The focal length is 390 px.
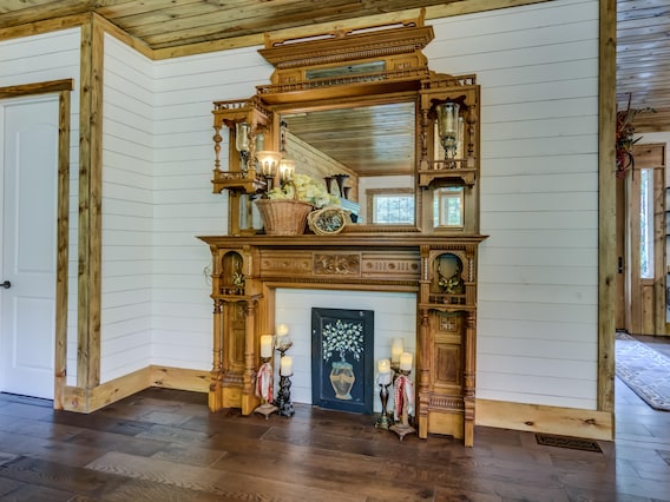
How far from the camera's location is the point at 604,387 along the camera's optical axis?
7.59 ft

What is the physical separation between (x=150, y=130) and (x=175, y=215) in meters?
0.75

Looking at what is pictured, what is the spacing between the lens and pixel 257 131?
2.99m

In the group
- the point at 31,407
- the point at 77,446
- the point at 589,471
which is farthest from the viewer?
the point at 31,407

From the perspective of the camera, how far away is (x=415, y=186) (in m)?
2.60

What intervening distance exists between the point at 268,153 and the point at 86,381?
2.06 m

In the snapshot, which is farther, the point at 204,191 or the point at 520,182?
the point at 204,191

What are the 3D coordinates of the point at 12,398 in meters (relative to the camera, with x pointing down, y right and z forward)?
(1.13, -2.46, 3.06)

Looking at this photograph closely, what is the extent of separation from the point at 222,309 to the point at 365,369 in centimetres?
114

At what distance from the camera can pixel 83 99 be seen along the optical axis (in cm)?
286

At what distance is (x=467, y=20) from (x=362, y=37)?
0.71 m

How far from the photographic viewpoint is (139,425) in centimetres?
258

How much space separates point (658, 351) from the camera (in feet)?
14.1

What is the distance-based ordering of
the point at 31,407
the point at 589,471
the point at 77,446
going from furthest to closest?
the point at 31,407, the point at 77,446, the point at 589,471

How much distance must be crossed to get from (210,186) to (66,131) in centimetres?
106

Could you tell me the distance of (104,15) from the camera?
2.89 m

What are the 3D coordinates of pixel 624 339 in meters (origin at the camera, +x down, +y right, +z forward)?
(1.17, 3.80, 4.91)

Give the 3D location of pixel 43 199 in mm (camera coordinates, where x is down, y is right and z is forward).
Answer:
(-395, -2243, 3080)

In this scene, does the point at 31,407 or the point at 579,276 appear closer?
the point at 579,276

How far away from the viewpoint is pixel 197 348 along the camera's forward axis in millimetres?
3203

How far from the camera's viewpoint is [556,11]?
2403 millimetres

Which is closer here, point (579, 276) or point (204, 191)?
point (579, 276)

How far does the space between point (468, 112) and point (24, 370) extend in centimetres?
381
